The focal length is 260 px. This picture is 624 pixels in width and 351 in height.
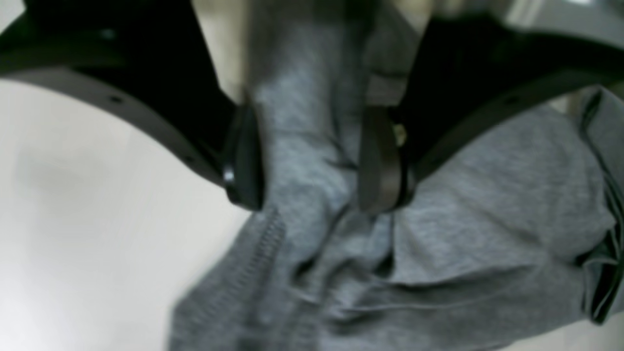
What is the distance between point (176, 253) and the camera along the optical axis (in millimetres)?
110

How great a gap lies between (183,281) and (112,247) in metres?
0.029

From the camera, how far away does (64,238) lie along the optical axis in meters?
0.096

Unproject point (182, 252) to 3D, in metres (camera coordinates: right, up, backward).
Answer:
(-0.055, -0.032, -0.111)

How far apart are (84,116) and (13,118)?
0.079ft

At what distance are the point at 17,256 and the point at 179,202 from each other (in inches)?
2.17

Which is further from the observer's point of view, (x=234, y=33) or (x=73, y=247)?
(x=234, y=33)

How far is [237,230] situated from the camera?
0.392ft

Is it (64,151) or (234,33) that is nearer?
(64,151)

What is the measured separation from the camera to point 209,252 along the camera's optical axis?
0.115m

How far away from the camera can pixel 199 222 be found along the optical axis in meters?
0.116

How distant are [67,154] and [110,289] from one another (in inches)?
2.14

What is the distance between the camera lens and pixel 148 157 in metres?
0.113

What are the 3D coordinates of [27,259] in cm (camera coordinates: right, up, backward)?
(-10.1, -3.0, -9.0)

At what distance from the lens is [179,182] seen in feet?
0.380

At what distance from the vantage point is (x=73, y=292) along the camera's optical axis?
94 mm

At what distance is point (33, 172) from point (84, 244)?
0.033 meters

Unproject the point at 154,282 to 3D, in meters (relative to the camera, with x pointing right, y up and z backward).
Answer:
(-0.062, -0.042, -0.105)

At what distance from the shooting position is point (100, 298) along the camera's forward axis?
0.318 ft
